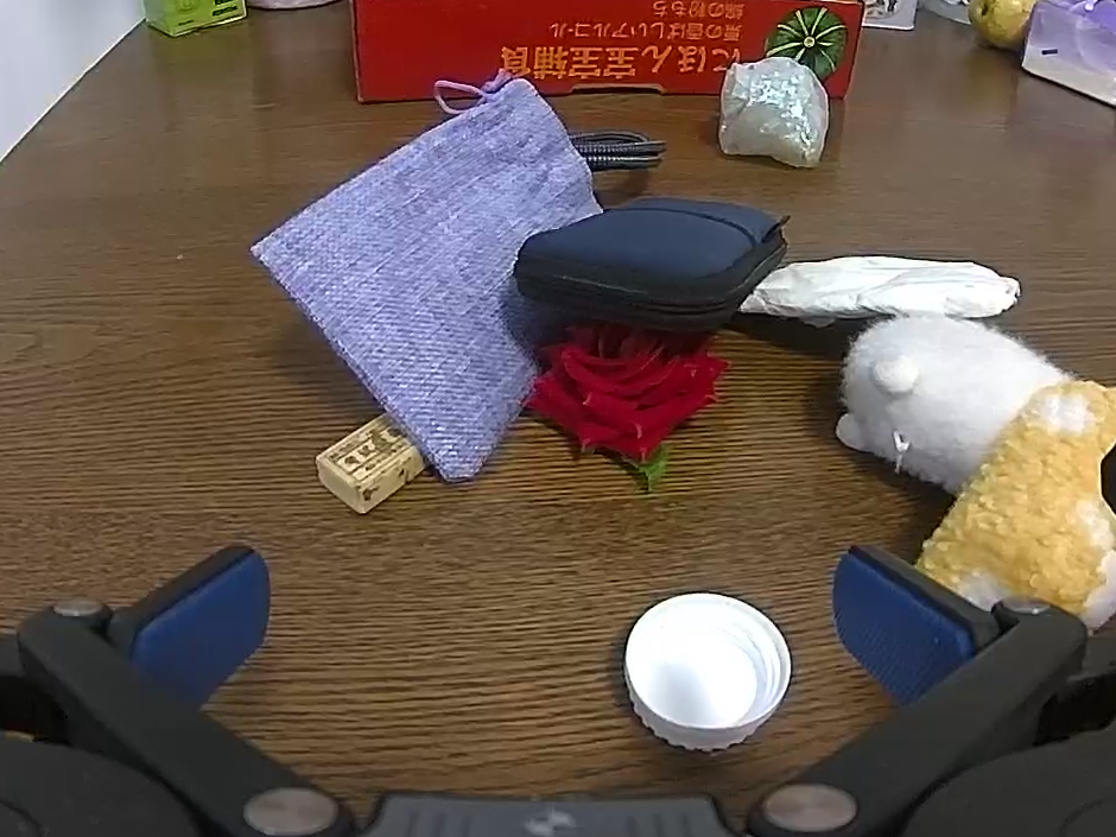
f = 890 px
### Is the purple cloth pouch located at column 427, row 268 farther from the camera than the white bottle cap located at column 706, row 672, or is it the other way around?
The purple cloth pouch

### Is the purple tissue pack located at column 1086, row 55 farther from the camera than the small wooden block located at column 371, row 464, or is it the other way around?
The purple tissue pack

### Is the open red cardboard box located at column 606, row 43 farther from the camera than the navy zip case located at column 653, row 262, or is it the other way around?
The open red cardboard box

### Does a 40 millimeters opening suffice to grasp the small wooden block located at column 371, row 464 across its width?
Yep

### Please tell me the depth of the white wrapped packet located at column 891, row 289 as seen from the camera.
29.5 centimeters

